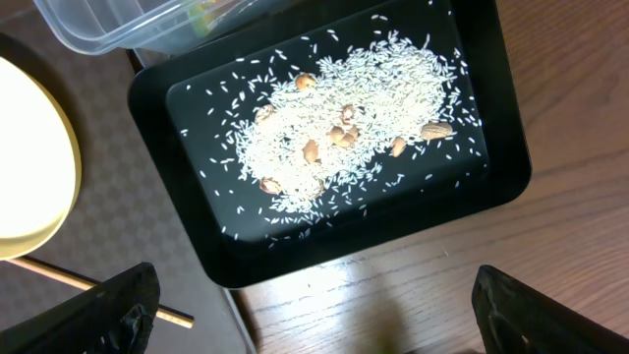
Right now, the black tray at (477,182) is 9.5 in from the gripper tips.
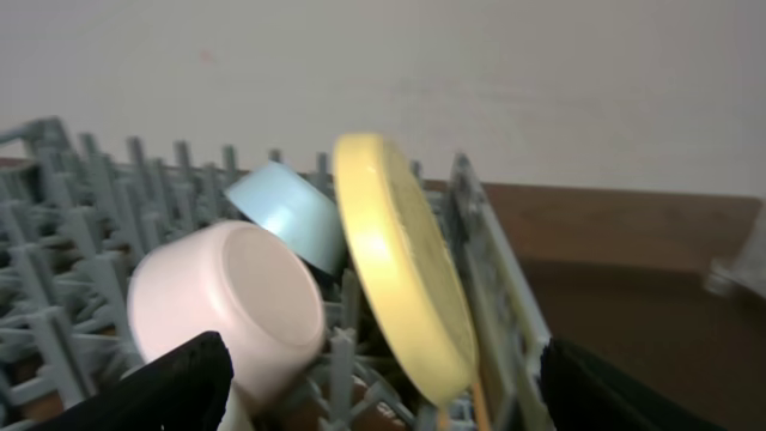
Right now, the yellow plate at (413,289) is 3.4 in from the gripper tips.
